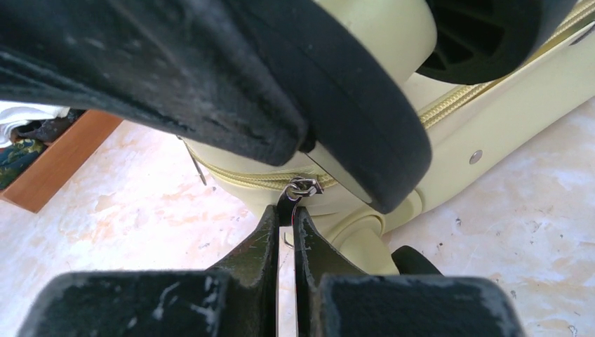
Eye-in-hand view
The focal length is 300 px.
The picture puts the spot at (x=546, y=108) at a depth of 7.7 inches.
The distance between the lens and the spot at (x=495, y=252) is 8.1 inches.
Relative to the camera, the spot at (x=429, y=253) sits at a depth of 8.6 inches.
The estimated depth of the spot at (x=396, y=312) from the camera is 1.2 inches.
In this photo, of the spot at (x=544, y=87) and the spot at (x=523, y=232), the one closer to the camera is the spot at (x=544, y=87).
